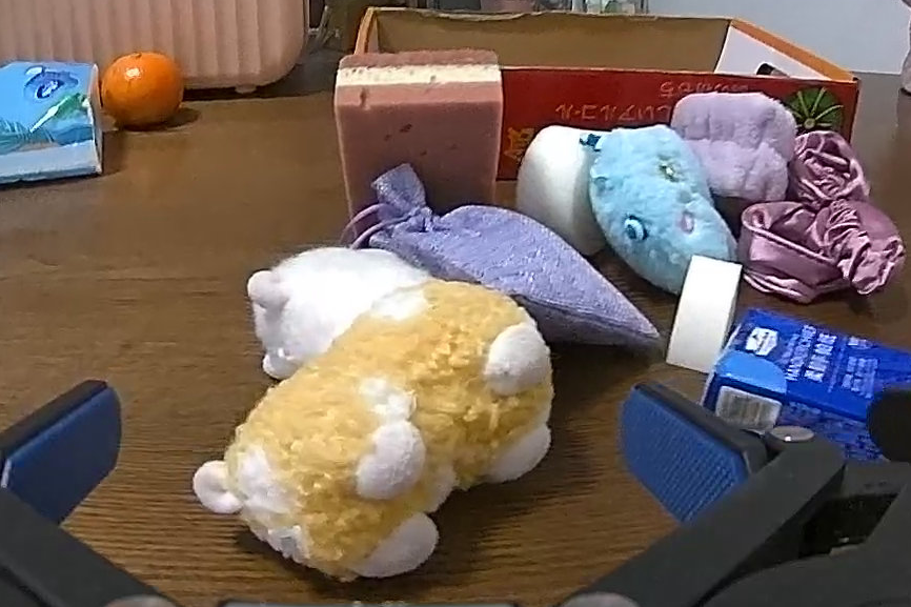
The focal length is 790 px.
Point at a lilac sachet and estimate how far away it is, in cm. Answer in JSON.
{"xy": [508, 264], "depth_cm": 25.3}
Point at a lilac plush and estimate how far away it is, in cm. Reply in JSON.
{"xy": [736, 144], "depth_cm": 35.7}
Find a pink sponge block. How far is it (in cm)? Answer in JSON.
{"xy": [417, 127], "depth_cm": 32.9}
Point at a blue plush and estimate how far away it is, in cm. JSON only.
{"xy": [656, 207], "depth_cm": 31.3}
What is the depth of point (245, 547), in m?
0.21
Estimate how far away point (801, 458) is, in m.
0.09
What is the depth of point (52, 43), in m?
0.62
